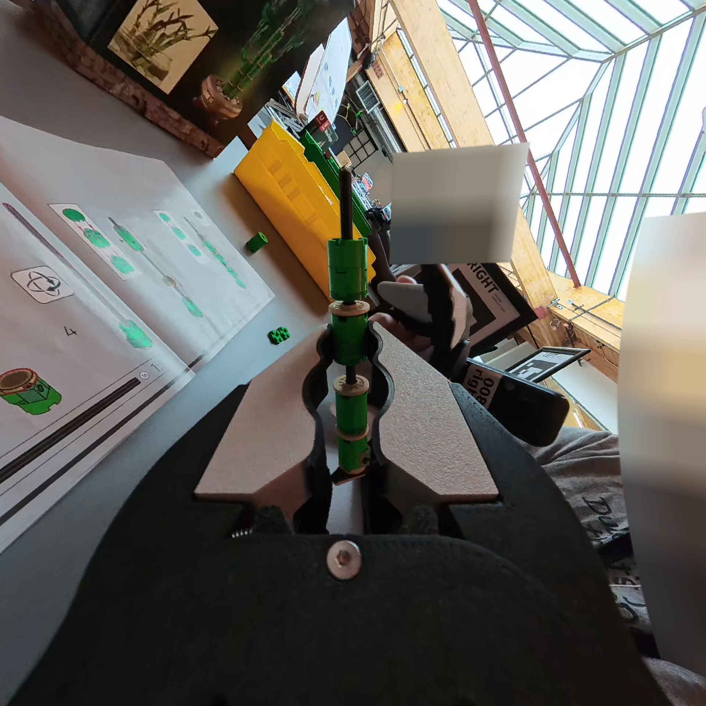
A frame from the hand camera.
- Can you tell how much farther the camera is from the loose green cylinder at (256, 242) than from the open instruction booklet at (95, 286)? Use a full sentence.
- The camera's distance to the loose green cylinder at (256, 242) is greater than its distance to the open instruction booklet at (95, 286) by 22.0 centimetres.
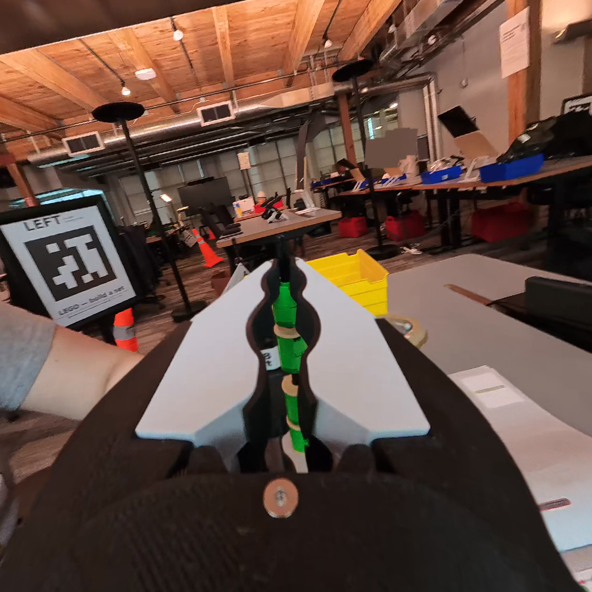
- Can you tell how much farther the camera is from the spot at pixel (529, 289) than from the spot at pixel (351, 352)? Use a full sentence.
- The camera's distance to the spot at pixel (529, 289) is greater than its distance to the spot at pixel (351, 352) by 38.0 centimetres.
